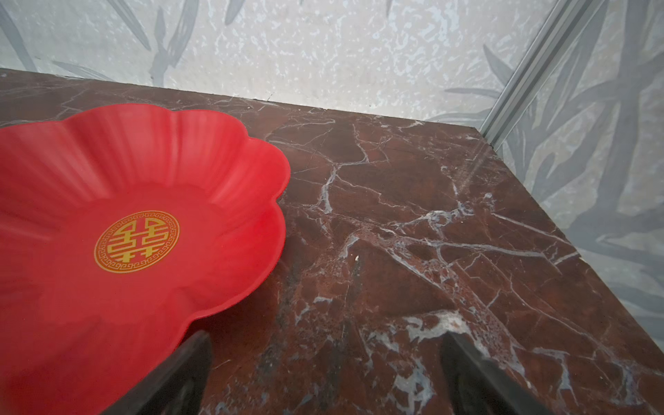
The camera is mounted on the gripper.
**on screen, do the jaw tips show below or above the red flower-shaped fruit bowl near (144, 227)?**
Below.

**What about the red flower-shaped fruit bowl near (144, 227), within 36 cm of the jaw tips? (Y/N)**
Y.

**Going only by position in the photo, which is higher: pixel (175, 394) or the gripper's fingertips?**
The gripper's fingertips.

